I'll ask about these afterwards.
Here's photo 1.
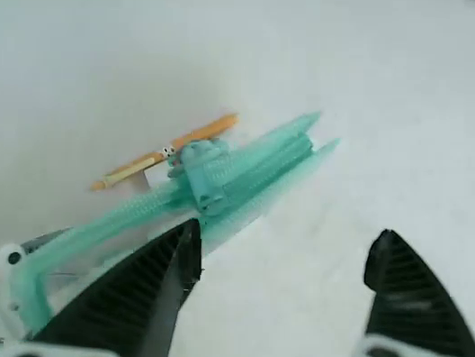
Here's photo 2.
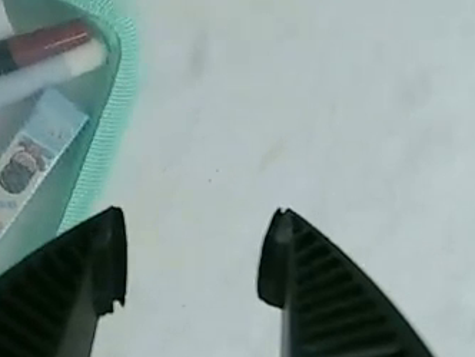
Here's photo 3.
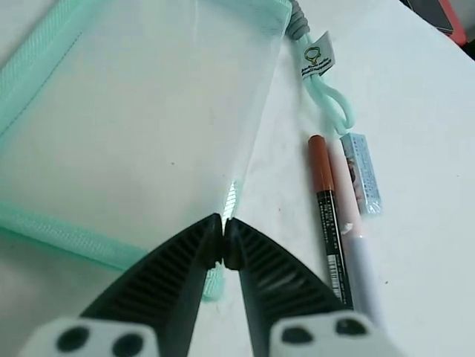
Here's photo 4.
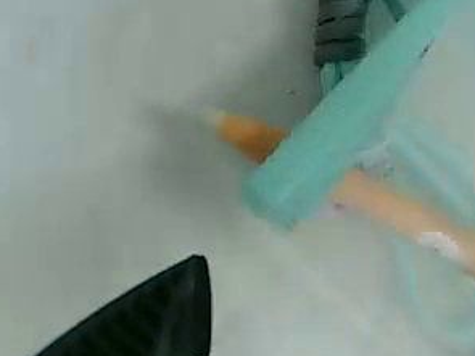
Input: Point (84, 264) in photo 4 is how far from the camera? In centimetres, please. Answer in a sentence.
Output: In camera coordinates, point (84, 264) in photo 4 has a depth of 23.7 centimetres.
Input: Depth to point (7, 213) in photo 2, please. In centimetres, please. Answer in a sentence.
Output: The distance from the camera to point (7, 213) in photo 2 is 24.1 centimetres.
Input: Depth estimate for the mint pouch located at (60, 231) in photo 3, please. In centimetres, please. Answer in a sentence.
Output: The distance between the lens and the mint pouch located at (60, 231) in photo 3 is 15.9 centimetres.
